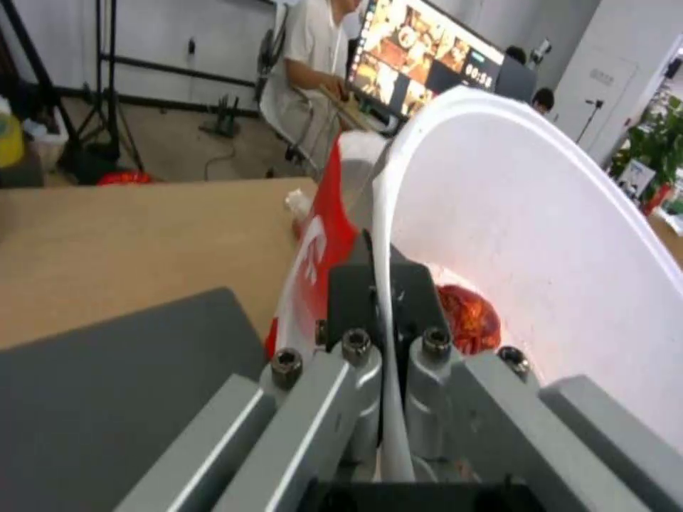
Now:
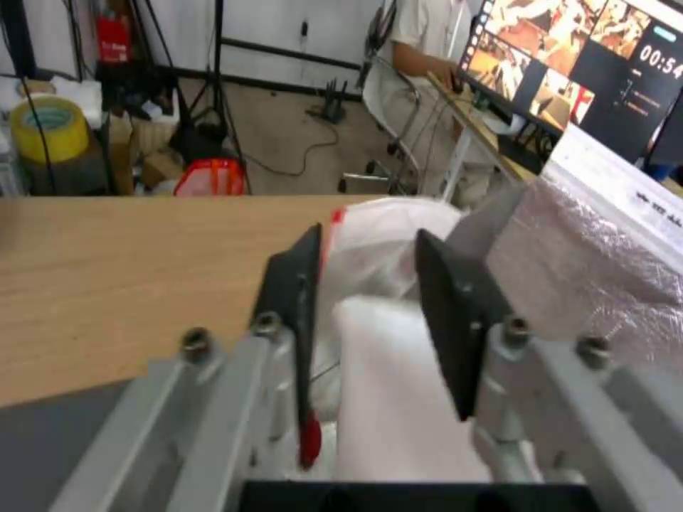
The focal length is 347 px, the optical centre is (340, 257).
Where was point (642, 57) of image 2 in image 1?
[467, 72]
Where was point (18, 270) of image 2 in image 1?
[40, 240]
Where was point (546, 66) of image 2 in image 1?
[409, 78]
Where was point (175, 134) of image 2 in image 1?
[64, 153]
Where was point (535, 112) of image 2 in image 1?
[405, 113]
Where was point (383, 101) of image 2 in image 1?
[279, 112]
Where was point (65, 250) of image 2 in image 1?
[73, 225]
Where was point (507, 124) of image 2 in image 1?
[385, 123]
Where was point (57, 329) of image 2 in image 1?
[92, 277]
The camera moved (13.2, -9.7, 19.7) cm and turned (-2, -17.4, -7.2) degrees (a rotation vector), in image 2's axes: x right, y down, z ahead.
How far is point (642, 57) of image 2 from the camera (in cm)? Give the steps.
Match in image 1: (467, 72)
Lens distortion: small, but non-square pixels can throw off triangulation
Depth by eye ~ 101.7 cm
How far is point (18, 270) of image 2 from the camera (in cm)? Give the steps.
Match in image 1: (40, 240)
Lens distortion: small
With the camera's turn undone = (40, 240) rotated by (2, 17.4, 7.2) degrees = (193, 207)
Parallax in x = 193 - 18 = 175 px
Pixels from centre = 193 - 340 = -147 px
Depth = (focal length * move right - pixels from centre * move ahead) / parallax = (347 * 13.2 - (-147) * 19.7) / 175 = (4580.4 - (-2895.9)) / 175 = 7476.3 / 175 = 42.7 cm
